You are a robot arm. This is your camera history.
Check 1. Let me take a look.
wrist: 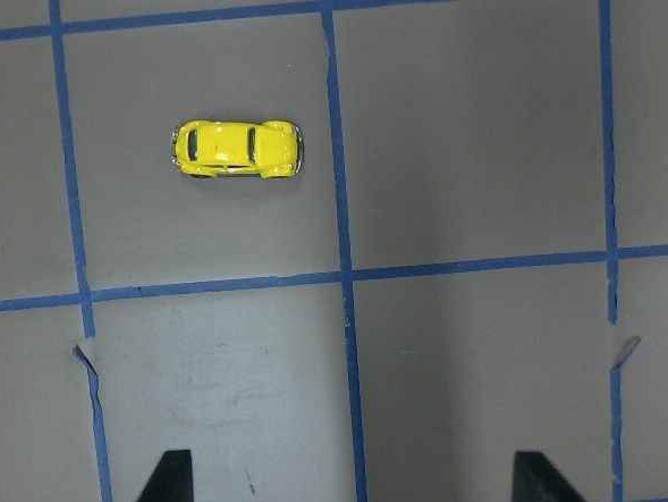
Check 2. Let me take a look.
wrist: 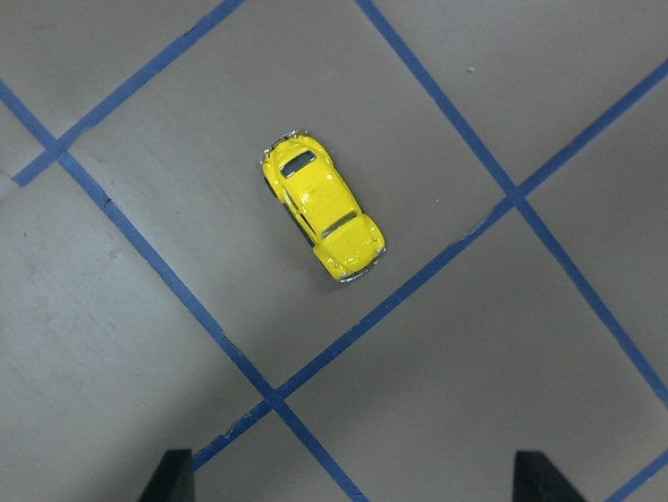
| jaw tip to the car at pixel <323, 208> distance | 22 cm. |
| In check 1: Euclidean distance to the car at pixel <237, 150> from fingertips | 34 cm. |
